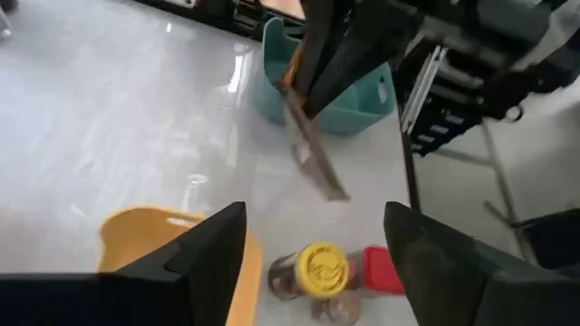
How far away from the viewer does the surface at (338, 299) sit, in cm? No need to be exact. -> The camera is 31 centimetres from the surface at (338, 299).
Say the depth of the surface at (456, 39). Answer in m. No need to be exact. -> Around 0.16 metres.
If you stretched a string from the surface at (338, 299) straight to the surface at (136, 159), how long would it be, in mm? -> Approximately 285 millimetres.
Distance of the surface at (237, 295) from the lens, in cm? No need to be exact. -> The depth is 30 centimetres.
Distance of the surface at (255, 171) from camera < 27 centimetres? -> no
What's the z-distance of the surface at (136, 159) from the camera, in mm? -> The depth is 355 millimetres.
